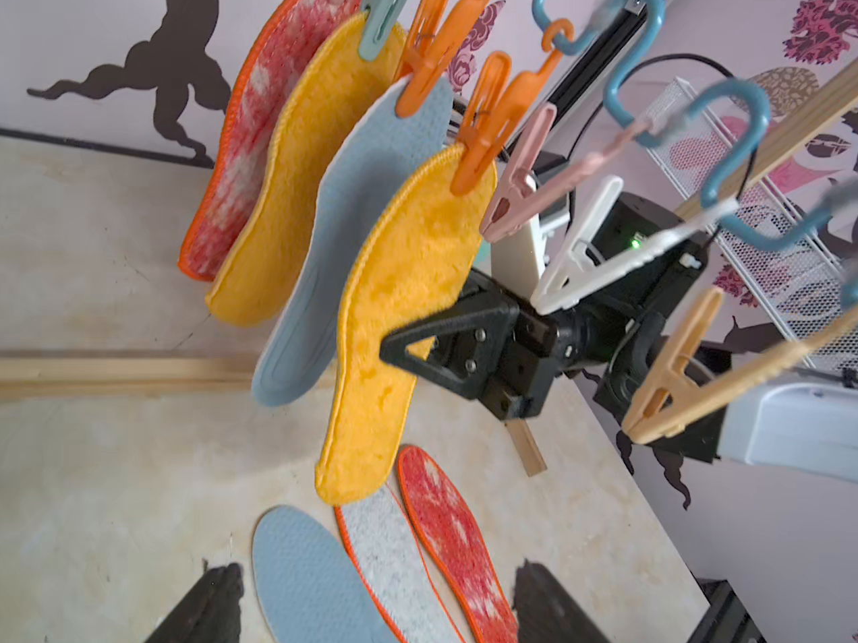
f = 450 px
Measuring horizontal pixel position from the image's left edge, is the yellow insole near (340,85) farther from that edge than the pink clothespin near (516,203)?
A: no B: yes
A

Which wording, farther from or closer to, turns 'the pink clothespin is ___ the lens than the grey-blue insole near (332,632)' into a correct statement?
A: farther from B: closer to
B

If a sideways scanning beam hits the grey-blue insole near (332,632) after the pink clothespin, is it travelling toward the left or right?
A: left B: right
A

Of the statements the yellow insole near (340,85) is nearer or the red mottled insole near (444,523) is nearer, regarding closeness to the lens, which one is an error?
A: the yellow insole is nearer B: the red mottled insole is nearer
B

